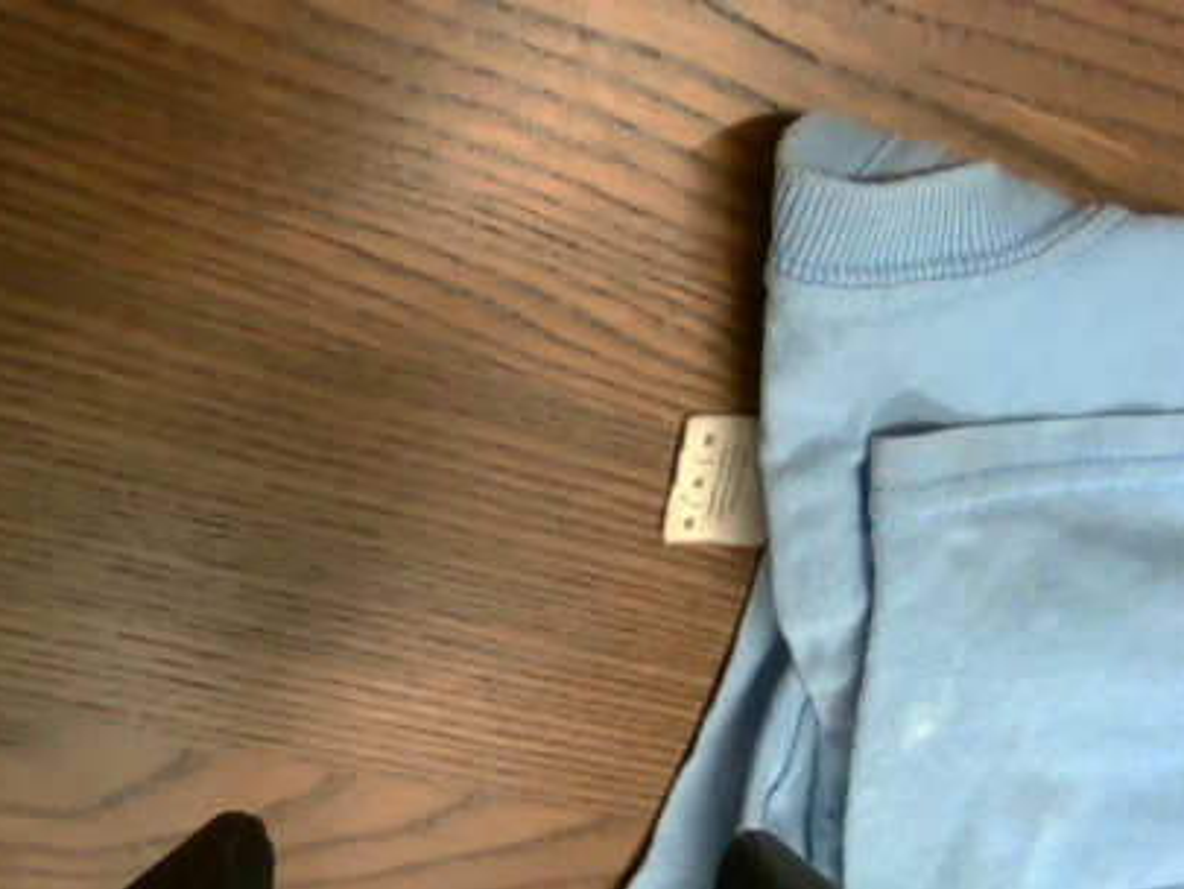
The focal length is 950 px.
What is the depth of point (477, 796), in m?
0.210
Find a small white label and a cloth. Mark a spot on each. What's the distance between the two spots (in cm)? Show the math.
Small white label: at (714, 501), depth: about 18.8 cm
Cloth: at (1071, 715), depth: about 19.7 cm
Gap in the image plane: about 8.9 cm
Depth gap = 19.7 - 18.8 = 0.9 cm
Distance = sqrt(gap in the image plane^2 + depth gap^2) = sqrt(8.9^2 + 0.9^2) = 8.9 cm
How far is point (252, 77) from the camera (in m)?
0.146
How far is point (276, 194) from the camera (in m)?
0.154
